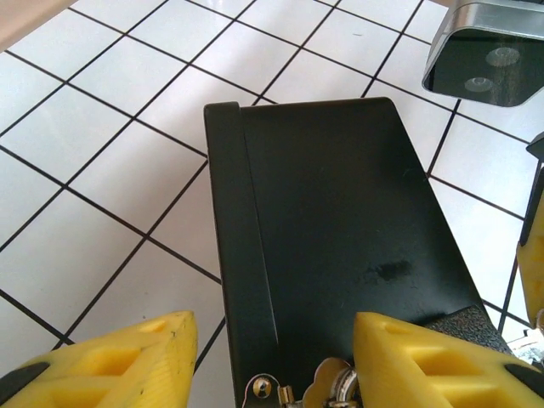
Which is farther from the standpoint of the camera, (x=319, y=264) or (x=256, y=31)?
(x=256, y=31)

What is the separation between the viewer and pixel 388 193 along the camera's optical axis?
0.129 metres

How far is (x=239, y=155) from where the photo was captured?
13.2 centimetres

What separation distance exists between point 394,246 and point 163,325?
8.1 centimetres

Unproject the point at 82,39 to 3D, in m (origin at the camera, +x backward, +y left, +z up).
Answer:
(-0.415, 0.234, 0.207)

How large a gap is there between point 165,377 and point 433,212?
106 mm

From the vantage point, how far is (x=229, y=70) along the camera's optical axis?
0.401m

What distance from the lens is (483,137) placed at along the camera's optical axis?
0.369m

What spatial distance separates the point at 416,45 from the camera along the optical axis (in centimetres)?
43.5

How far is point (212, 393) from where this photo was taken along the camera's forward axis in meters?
0.247

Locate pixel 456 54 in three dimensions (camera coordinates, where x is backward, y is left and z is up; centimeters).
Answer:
(-12.6, -7.0, 5.7)

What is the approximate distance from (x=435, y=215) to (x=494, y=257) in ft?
0.762

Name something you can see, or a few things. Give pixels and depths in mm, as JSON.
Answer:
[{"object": "counter", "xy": [102, 153], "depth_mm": 340}]

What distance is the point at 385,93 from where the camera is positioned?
0.393 m

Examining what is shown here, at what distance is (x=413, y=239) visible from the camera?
0.121m

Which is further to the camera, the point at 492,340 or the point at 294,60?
the point at 294,60

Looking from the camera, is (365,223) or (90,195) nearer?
(365,223)

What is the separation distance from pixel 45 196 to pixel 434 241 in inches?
13.19
